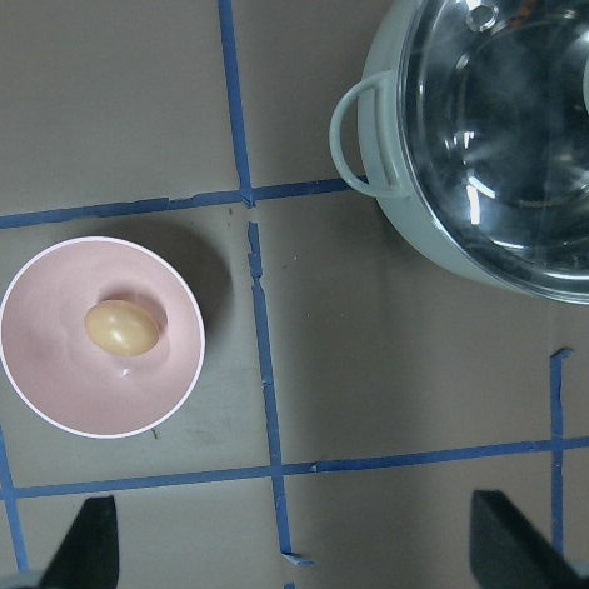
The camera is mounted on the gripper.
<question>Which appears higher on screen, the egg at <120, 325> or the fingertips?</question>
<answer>the egg at <120, 325></answer>
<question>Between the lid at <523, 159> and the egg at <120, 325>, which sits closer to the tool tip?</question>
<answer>lid</answer>
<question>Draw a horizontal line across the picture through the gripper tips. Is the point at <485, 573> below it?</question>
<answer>yes</answer>
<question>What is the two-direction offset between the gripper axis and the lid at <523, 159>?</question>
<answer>right: 5.6 inches, up: 4.7 inches</answer>
